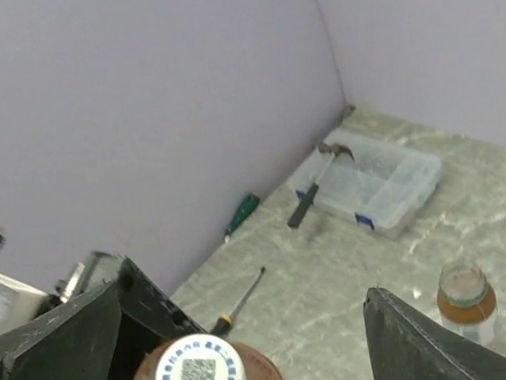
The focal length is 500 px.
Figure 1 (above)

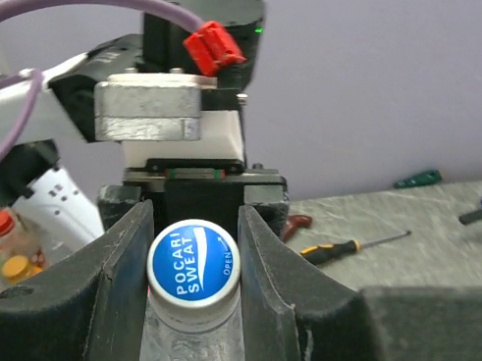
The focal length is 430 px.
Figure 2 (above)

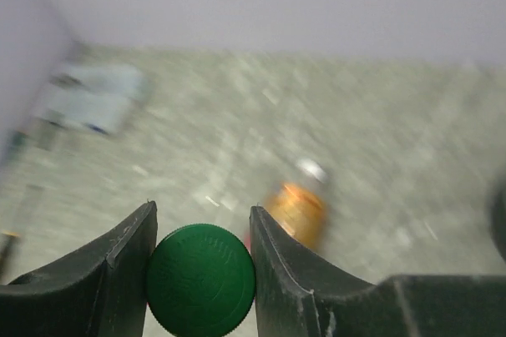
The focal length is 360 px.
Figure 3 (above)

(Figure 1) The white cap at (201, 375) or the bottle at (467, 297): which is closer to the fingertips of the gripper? The white cap.
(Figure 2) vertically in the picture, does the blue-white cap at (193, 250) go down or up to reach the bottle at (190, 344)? Down.
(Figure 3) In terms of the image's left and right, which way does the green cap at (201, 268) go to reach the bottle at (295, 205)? Right.
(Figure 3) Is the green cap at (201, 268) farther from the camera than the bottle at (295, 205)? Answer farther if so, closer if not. Closer.
